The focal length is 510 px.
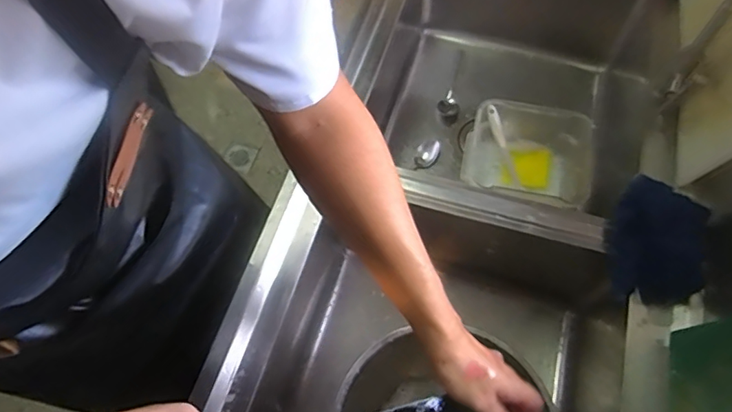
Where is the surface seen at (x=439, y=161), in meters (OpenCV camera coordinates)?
(0.148, -0.088, 1.016)

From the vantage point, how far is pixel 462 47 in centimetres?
109.7

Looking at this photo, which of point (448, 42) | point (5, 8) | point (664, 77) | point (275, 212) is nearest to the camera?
point (5, 8)

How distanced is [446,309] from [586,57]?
0.797m

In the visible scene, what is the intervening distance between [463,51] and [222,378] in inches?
32.17

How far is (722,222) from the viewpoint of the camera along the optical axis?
0.657 meters

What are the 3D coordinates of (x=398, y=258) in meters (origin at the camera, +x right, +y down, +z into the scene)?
(0.030, 0.049, 0.473)

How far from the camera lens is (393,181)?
18.46 inches

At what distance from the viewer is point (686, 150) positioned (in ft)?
2.284

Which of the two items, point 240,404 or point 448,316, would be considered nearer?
point 448,316

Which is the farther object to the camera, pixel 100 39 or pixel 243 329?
pixel 243 329

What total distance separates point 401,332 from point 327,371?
0.177 metres

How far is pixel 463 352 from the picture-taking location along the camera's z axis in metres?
0.485

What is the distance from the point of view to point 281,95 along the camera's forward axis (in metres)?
0.381

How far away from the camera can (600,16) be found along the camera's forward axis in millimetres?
981

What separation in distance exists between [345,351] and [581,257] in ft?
1.353

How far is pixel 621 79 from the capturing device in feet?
3.348

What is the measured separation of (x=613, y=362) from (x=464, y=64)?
25.64 inches

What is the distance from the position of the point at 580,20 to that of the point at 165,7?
0.974m

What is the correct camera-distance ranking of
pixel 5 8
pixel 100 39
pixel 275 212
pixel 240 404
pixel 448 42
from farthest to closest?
pixel 448 42, pixel 275 212, pixel 240 404, pixel 100 39, pixel 5 8

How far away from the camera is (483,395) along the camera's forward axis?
47.7 cm

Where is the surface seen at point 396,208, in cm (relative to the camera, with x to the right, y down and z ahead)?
(2.8, 0.3, 46.9)

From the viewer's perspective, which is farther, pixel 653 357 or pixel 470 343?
pixel 653 357
